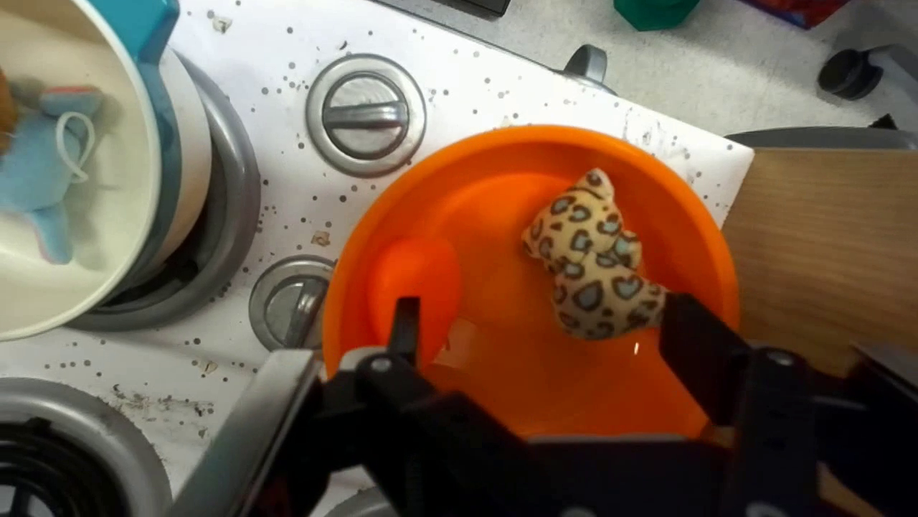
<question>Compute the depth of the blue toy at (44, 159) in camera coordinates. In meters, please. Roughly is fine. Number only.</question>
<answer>0.20</answer>
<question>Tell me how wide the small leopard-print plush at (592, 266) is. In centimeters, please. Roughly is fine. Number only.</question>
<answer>4</answer>
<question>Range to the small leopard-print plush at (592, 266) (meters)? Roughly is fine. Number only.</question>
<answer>0.21</answer>
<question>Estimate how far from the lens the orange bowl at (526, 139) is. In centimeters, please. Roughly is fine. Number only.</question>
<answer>19</answer>
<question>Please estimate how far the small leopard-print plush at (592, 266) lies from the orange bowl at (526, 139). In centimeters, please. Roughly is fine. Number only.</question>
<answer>6</answer>
